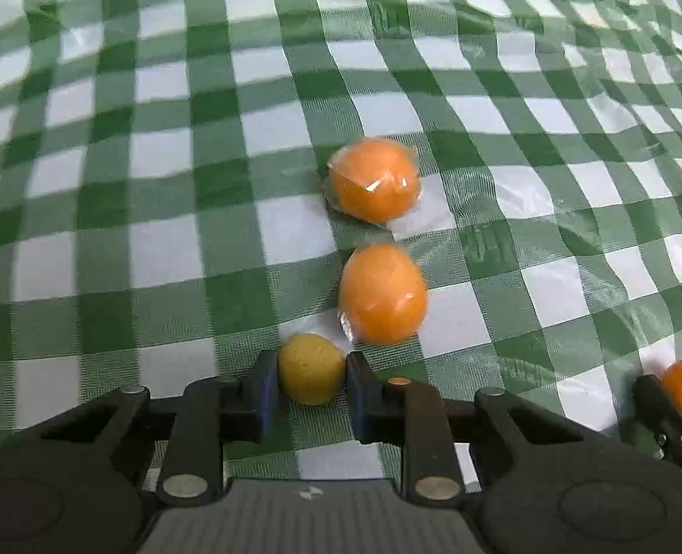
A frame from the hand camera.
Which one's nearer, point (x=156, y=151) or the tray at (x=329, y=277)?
Not visible
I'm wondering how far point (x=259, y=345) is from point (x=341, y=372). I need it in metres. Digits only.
0.044
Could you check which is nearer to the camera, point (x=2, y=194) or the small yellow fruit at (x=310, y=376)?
small yellow fruit at (x=310, y=376)
